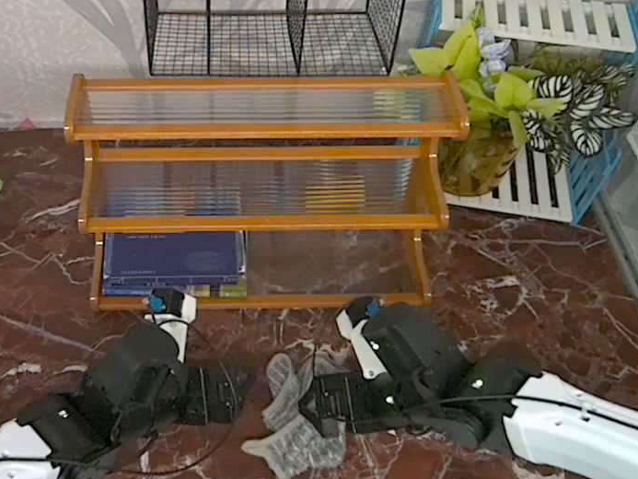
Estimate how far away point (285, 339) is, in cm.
97.2
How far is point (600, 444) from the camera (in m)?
0.520
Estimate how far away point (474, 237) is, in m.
1.083
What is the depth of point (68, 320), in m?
0.986
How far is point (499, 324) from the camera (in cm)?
98.6
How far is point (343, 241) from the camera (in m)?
1.074
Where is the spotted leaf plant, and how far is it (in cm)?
(591, 110), 89.9 cm
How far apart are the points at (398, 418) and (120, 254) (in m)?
0.470
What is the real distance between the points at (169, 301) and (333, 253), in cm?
39.0
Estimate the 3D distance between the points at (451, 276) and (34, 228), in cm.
66.1
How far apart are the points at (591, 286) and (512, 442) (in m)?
0.543
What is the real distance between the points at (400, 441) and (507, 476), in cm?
13.5
